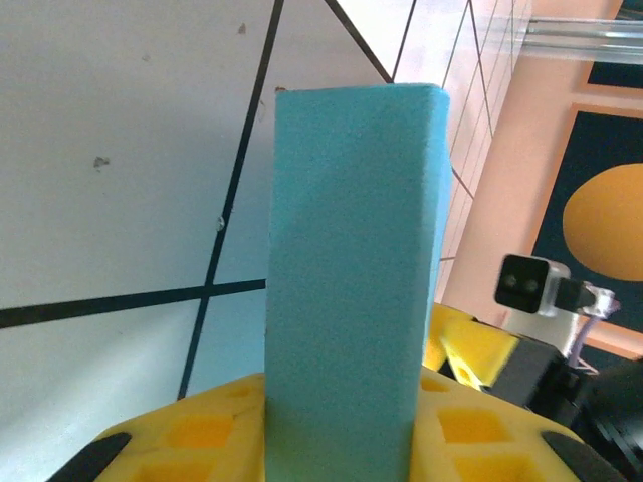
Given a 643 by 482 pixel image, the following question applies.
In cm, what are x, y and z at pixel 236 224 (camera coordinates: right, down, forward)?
(-2.6, -0.6, 12.3)

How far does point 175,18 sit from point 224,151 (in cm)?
3.4

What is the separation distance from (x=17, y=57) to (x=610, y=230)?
28.91 inches

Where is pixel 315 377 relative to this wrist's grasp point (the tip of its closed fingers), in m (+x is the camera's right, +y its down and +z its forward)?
(-0.002, -0.013, -0.029)

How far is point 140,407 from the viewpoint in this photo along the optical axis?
0.108 m

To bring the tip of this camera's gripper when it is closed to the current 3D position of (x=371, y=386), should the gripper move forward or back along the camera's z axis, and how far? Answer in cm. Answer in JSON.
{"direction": "back", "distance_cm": 3.2}

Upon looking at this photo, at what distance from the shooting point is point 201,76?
9.4 centimetres

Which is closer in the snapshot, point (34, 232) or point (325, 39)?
point (34, 232)

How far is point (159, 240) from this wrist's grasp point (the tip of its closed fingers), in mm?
54

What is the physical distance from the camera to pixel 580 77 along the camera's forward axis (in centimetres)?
62.0

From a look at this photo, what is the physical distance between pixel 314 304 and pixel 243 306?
82 mm

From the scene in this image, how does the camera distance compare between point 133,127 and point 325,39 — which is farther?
point 325,39

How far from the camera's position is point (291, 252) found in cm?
6.3

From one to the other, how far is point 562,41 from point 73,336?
761mm

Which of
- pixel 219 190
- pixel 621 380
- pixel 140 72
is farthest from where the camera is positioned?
pixel 621 380

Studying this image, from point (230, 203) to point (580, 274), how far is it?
2.188ft

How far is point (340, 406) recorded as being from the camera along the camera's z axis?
0.063m

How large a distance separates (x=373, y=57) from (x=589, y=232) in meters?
0.599

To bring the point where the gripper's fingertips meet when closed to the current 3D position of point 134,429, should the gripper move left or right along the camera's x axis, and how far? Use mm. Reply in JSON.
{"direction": "left", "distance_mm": 32}

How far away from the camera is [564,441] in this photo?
0.058 m

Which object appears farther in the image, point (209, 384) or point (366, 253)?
point (209, 384)

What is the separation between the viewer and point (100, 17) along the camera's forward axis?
0.232ft

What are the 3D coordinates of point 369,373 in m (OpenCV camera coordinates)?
(0.008, 0.020, 0.061)

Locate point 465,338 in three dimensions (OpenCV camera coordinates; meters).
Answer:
(0.086, 0.056, 0.232)

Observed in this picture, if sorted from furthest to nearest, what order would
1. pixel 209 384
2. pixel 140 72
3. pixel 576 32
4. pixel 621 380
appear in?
pixel 576 32 → pixel 621 380 → pixel 209 384 → pixel 140 72

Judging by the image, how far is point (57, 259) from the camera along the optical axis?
7.7 cm

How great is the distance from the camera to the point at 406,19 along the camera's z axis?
19.2cm
